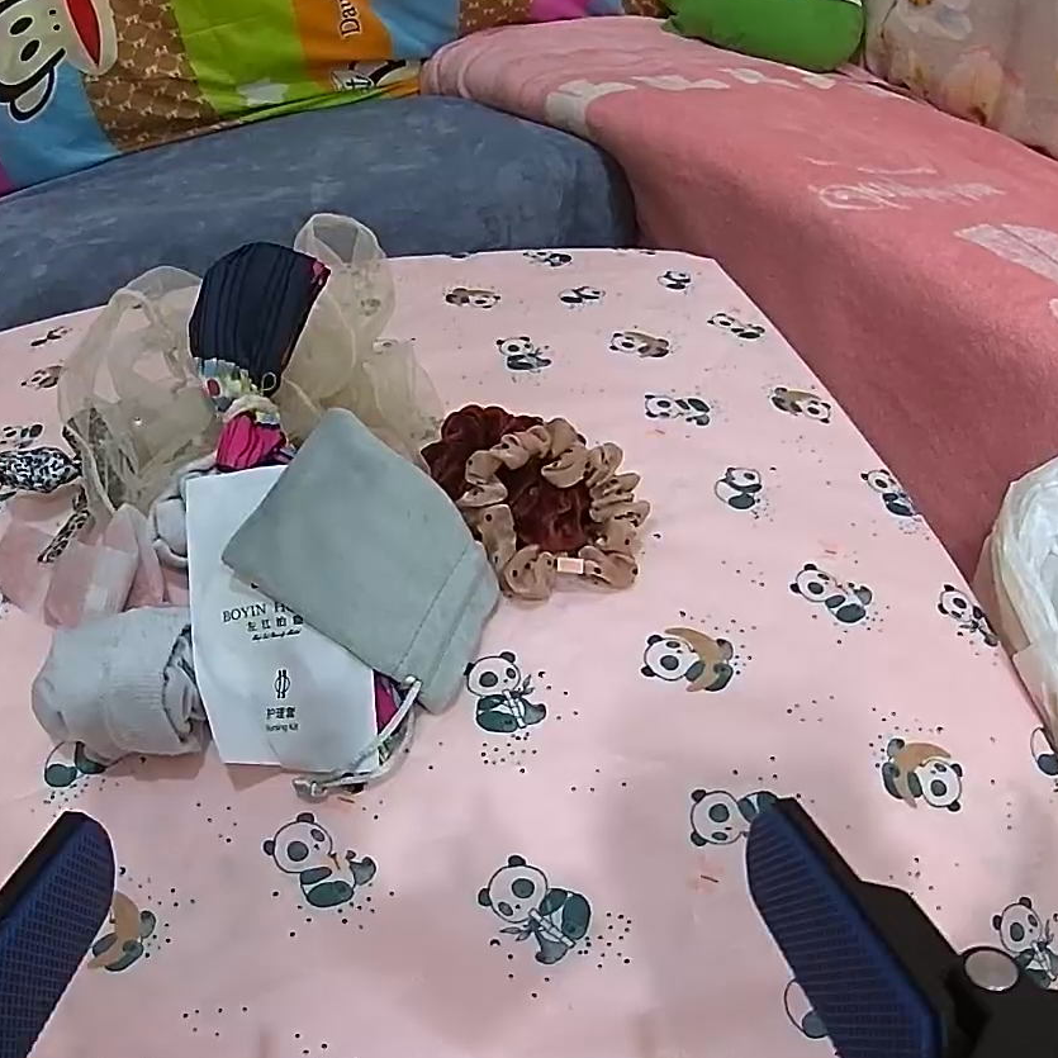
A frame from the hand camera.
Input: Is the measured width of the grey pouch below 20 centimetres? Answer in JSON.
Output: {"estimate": true}
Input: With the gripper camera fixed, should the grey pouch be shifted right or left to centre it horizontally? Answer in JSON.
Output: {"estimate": "right"}
